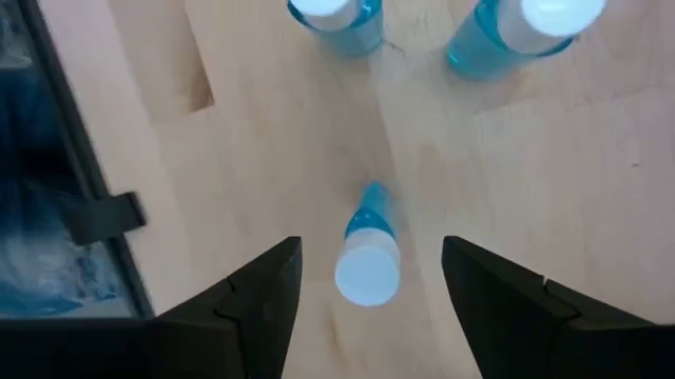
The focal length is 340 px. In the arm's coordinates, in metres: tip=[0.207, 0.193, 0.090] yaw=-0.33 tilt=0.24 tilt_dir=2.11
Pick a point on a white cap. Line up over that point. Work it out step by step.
White cap: at (366, 268)
Where the gripper would land: (371, 248)
Error right in the picture ~ -0.001 m
Error up in the picture ~ -0.004 m
Picture right, in the arm's axes = (cos(yaw), sin(yaw)) = (cos(-0.33), sin(-0.33)) = (0.946, -0.324)
Picture up, in the arm's axes = (-sin(yaw), cos(yaw)) = (0.324, 0.946)
Move = error right * picture right + error up * picture up = -0.001 * (0.946, -0.324) + (-0.004) * (0.324, 0.946) = (-0.002, -0.003) m
Goal = tip + move = (0.207, 0.193) + (-0.002, -0.003) = (0.205, 0.190) m
Length of the move = sqrt((-0.002)**2 + (-0.003)**2) = 0.004 m
Already lined up (within 0.02 m)? 0.004 < 0.02, so yes
